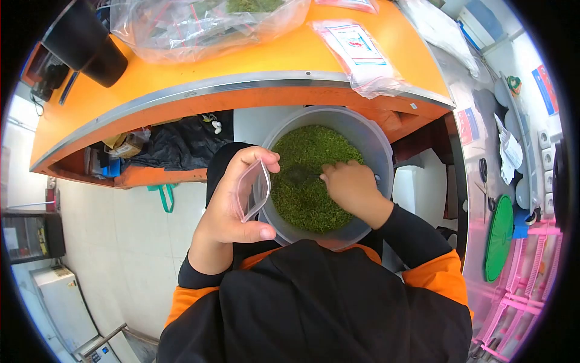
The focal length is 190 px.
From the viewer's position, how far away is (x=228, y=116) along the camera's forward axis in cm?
88.0

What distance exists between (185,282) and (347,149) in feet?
1.363

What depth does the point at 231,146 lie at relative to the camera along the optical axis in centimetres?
88.9

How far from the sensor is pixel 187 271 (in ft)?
0.836

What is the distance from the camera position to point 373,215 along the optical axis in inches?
9.99

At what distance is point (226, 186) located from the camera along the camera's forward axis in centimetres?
17.5

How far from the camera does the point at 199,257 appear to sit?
0.716 ft

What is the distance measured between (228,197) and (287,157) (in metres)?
0.273

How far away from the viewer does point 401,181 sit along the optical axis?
52.9 centimetres

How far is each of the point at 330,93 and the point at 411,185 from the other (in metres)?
0.518

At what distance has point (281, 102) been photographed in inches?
9.47

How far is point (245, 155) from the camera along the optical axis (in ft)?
0.559

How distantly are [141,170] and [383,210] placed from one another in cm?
120.7

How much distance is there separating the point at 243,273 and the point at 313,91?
0.873 feet

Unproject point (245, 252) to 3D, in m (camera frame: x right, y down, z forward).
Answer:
(-0.082, 0.145, 0.376)

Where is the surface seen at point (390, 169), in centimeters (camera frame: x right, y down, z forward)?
(20.0, -2.9, 30.7)

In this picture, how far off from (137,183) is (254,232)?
1.155 m

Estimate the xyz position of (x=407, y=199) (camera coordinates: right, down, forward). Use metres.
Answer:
(0.420, 0.050, 0.533)
